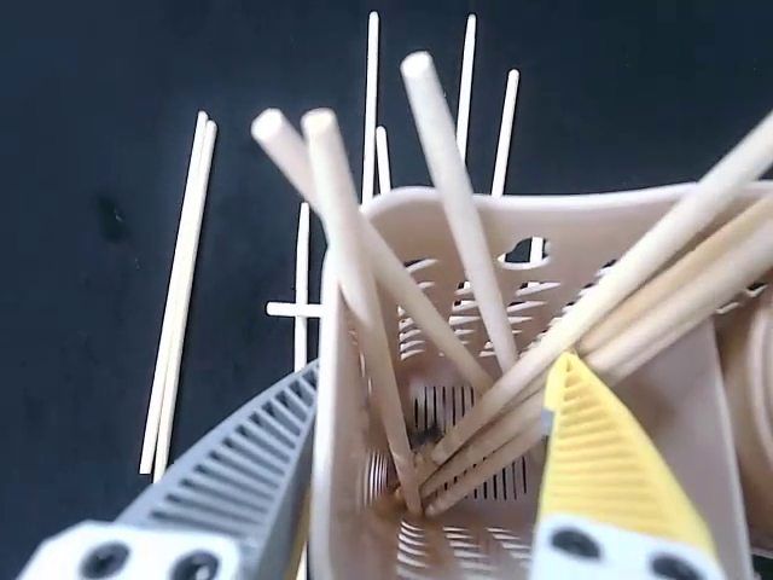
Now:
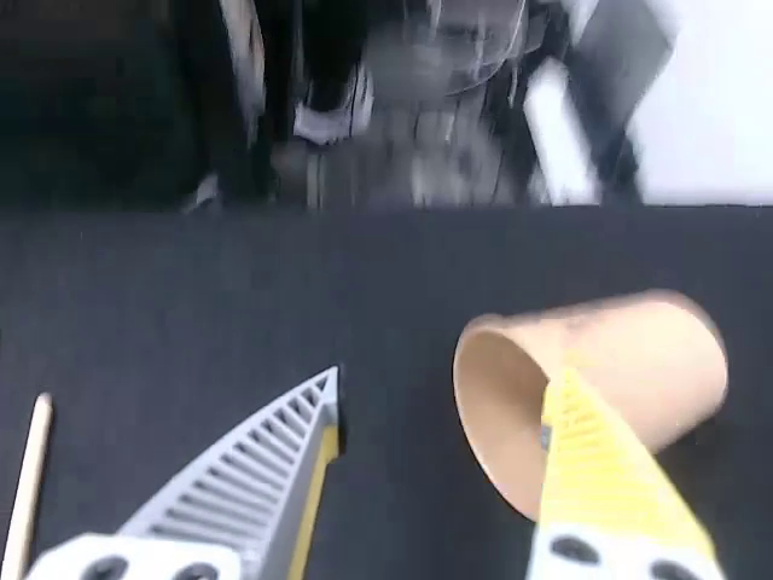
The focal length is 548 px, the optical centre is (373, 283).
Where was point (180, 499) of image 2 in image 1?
on the gripper
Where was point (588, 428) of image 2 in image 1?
on the gripper
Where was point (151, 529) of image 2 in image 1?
on the gripper
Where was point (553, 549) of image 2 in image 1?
on the gripper
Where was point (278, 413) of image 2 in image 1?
on the gripper
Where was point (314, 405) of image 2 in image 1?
on the gripper
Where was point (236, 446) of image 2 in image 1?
on the gripper
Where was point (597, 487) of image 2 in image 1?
on the gripper
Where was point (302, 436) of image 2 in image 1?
on the gripper
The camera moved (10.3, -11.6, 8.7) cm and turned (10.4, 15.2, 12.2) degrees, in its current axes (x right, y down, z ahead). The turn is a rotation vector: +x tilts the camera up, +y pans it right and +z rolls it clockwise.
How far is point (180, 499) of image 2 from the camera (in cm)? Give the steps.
Match in image 1: it moves with the camera, so can't triangulate
Depth by eye ≈ 8.8 cm
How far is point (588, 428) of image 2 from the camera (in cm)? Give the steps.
Match in image 1: it moves with the camera, so can't triangulate
Depth by eye ≈ 10.6 cm
